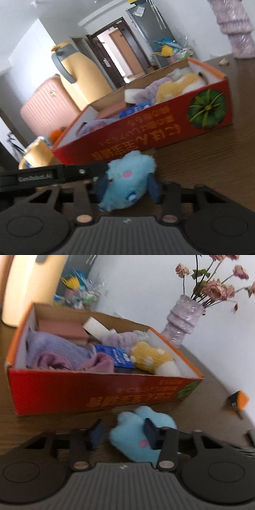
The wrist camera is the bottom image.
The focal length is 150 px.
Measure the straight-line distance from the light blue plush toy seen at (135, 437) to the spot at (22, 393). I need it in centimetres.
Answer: 12.5 centimetres
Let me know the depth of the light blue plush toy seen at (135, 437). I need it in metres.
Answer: 0.150 metres
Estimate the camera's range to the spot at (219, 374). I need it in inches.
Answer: 25.7 inches
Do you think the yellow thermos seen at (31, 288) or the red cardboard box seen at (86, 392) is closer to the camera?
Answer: The red cardboard box
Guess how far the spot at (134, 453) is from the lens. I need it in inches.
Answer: 5.7 inches
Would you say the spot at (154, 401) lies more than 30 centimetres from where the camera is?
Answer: No
